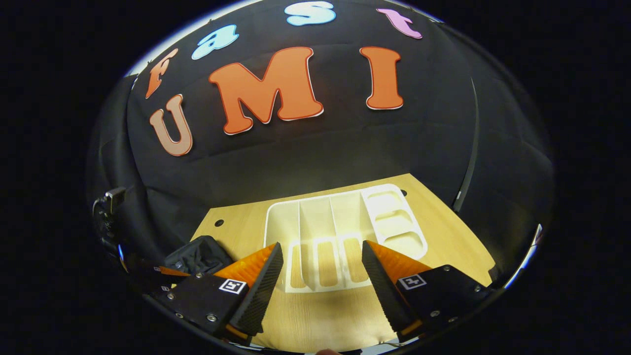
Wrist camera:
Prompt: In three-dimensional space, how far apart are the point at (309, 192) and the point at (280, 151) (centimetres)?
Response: 24.1 cm

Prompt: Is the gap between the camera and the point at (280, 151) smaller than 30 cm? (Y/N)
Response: N

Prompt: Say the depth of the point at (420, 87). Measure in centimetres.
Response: 36.4 cm

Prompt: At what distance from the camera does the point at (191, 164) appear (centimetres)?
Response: 53.8 cm

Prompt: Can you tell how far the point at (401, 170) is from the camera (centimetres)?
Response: 61.5 cm

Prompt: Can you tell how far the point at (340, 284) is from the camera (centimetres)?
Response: 31.1 cm

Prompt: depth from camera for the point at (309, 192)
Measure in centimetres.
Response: 67.2 cm

